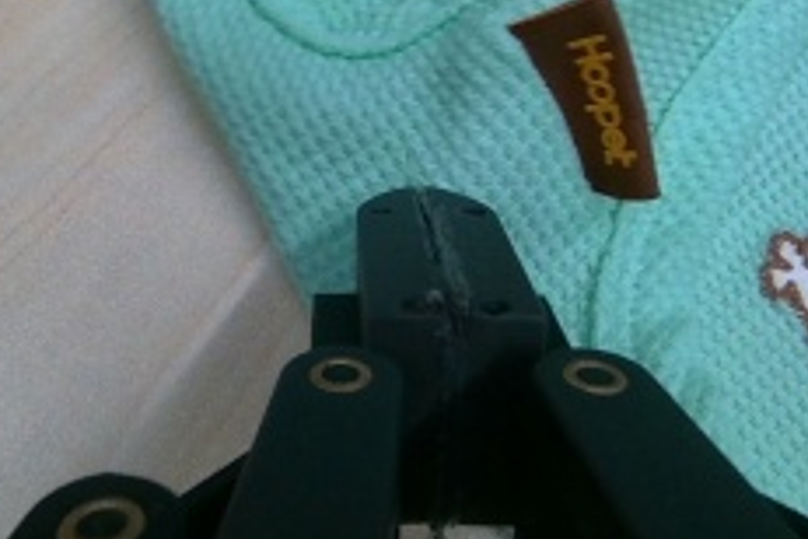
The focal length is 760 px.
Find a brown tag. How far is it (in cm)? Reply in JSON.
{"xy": [571, 40], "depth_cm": 8.8}
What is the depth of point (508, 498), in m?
0.08
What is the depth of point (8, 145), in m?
0.12
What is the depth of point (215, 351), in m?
0.11
